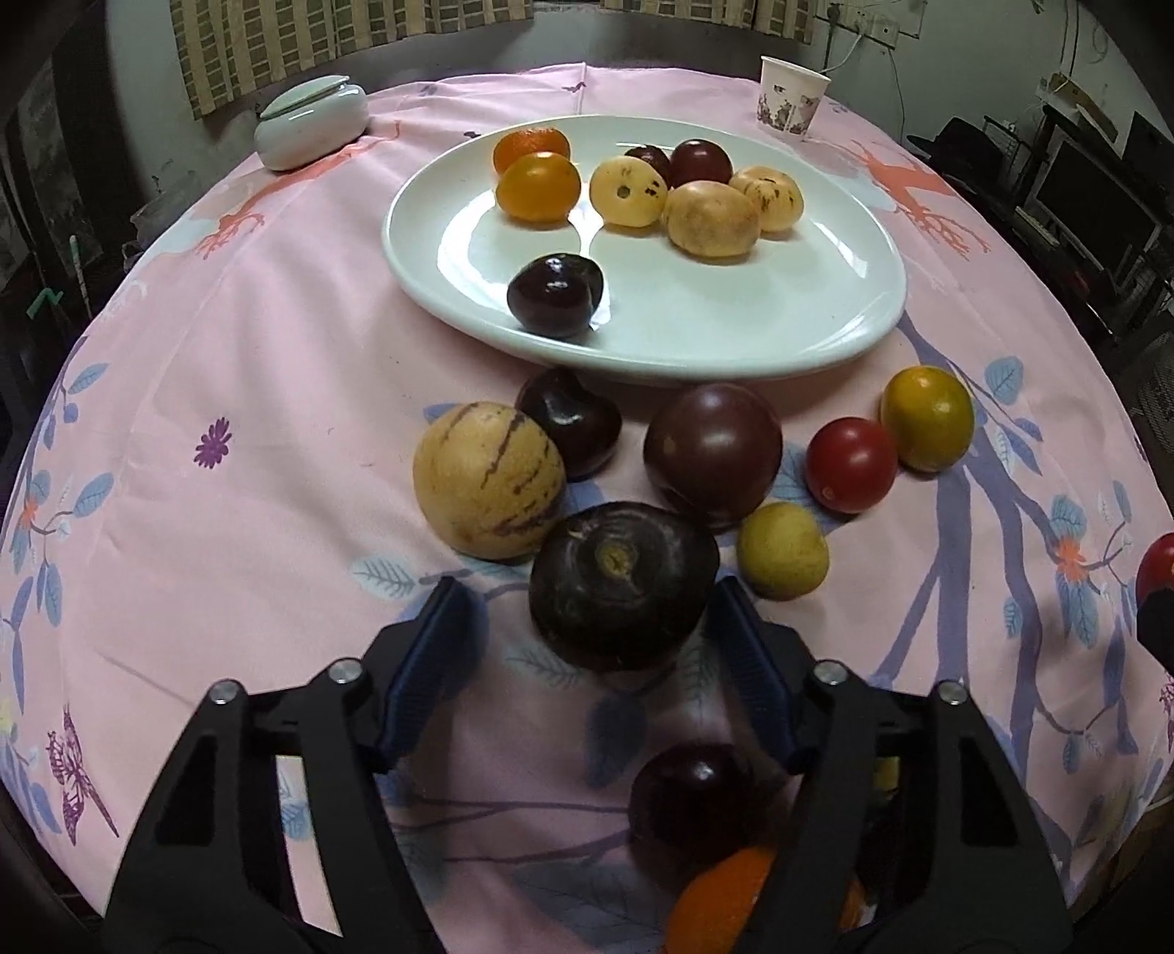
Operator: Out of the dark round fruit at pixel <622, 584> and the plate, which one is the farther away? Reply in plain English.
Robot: Of the dark round fruit at pixel <622, 584> and the plate, the more distant from the viewpoint is the plate.
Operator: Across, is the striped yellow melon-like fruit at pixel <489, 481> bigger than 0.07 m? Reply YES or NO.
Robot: NO
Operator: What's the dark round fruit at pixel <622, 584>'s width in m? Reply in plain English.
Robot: The span of the dark round fruit at pixel <622, 584> from edge to edge is 0.04 m.
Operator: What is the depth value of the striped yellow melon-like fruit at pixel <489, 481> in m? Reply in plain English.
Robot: The distance from the camera to the striped yellow melon-like fruit at pixel <489, 481> comes out to 0.10 m.
